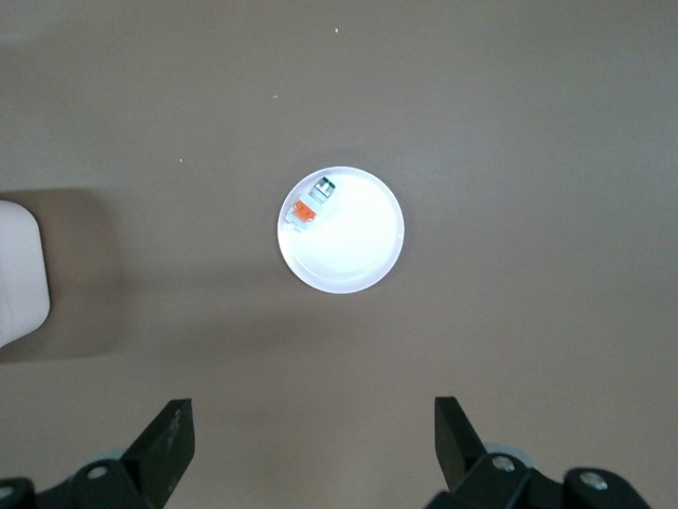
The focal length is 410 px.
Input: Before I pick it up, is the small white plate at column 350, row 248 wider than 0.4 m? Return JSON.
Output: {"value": false}
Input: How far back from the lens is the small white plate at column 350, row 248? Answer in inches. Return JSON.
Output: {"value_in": 24.1}
